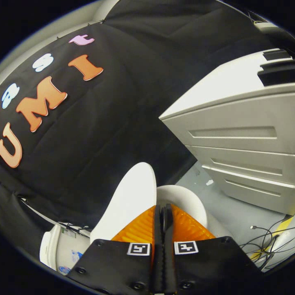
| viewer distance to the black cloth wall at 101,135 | 91.1 cm |
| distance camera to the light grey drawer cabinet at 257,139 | 18.9 cm |
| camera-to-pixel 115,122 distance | 92.7 cm |
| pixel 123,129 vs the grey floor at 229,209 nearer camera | The grey floor at 229,209 |
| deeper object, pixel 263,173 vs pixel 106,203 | Pixel 106,203 |
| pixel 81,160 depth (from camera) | 89.5 cm |
